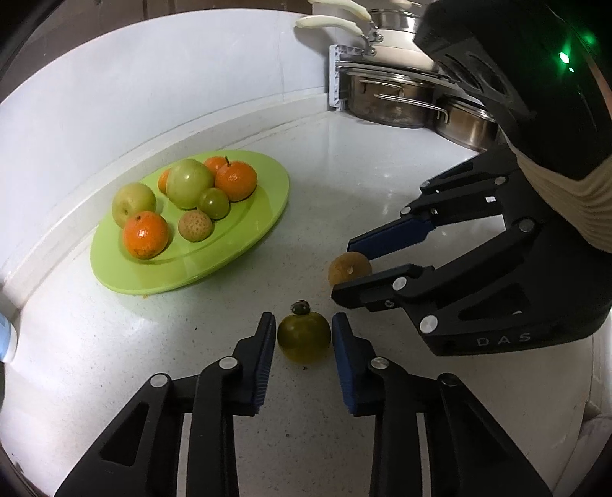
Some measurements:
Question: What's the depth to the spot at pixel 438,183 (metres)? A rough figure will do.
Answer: 0.12 m

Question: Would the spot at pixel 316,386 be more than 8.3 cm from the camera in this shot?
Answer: yes

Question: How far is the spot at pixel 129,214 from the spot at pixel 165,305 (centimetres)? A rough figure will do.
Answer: 10 cm

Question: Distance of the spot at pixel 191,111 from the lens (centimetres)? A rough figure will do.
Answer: 27 cm

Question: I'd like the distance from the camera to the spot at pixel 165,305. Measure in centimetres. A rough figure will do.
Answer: 15 cm

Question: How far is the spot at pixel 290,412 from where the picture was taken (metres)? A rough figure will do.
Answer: 0.11 m

